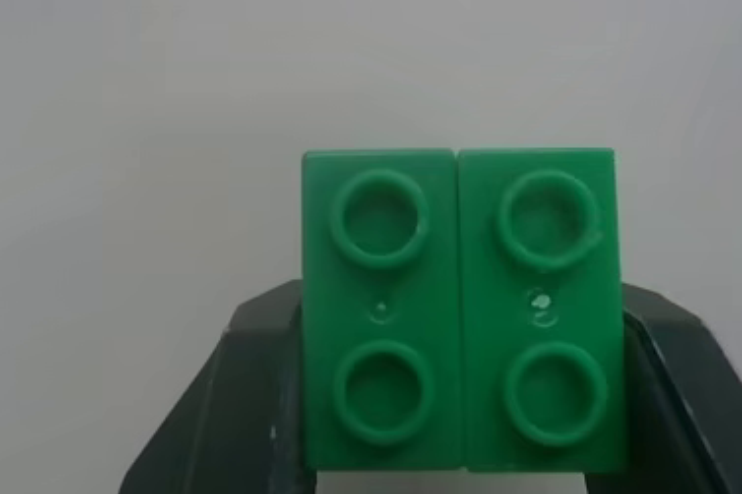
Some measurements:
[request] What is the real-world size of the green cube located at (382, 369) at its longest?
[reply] 32 millimetres
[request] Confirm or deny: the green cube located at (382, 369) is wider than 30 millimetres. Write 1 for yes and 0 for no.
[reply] 0
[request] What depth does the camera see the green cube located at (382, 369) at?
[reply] 78 millimetres
